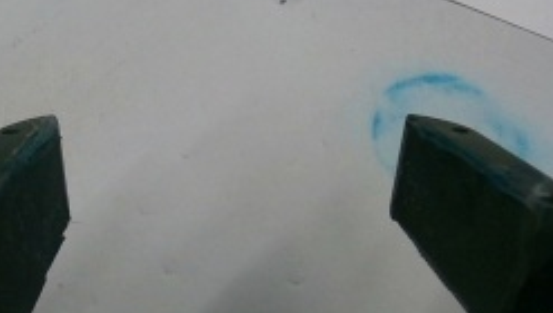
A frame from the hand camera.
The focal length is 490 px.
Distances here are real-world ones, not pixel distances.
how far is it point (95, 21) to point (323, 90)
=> Roughly 10.1 cm.
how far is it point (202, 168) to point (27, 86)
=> Roughly 8.1 cm.
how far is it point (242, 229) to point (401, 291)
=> Roughly 4.7 cm.
